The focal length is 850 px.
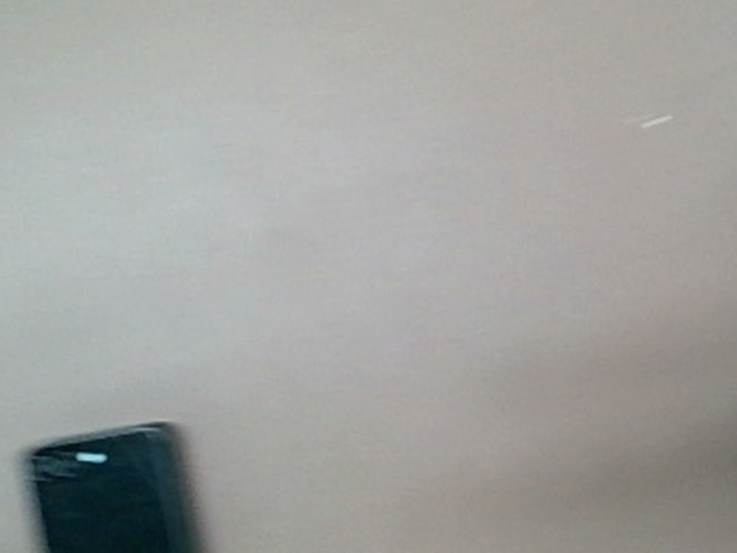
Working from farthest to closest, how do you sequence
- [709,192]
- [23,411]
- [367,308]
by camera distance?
1. [23,411]
2. [367,308]
3. [709,192]

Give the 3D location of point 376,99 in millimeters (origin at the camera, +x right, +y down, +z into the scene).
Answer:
(4, -83, 405)

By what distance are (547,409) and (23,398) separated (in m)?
0.26

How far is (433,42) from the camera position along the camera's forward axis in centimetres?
39.8

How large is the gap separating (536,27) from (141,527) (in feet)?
0.99

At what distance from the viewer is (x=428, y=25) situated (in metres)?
0.40

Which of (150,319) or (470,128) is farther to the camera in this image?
(150,319)

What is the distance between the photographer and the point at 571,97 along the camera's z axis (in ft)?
1.27

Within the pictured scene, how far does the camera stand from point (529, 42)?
15.33 inches

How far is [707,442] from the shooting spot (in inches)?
14.93

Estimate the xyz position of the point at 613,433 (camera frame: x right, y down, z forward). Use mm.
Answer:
(115, 74, 388)

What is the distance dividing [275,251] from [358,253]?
0.132ft

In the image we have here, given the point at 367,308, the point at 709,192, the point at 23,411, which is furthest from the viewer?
the point at 23,411

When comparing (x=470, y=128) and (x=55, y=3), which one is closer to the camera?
(x=470, y=128)

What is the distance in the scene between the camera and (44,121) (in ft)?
1.43

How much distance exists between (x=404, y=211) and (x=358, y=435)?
11.0 centimetres

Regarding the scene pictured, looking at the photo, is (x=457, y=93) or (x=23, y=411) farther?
(x=23, y=411)

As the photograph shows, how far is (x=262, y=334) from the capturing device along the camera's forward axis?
0.42 metres

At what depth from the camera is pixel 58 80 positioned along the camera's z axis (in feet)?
1.43

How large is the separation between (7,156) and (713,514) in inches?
15.02

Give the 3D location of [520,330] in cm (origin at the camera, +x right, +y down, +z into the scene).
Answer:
(7.2, 2.5, 39.5)

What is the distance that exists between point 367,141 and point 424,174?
3.1 cm

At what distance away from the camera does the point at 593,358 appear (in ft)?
1.27
